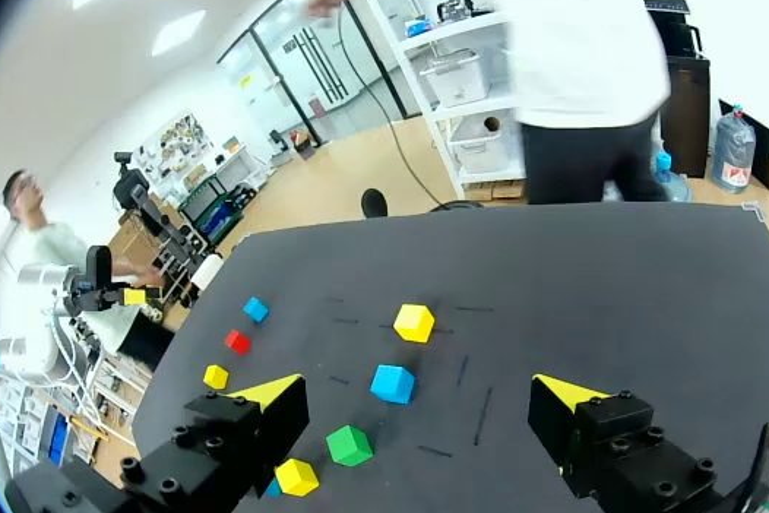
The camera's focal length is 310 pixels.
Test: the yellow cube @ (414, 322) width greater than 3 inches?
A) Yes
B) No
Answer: B
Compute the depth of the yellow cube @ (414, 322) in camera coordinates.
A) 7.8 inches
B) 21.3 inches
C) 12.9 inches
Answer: C
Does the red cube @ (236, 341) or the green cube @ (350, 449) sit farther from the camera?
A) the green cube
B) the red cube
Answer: B
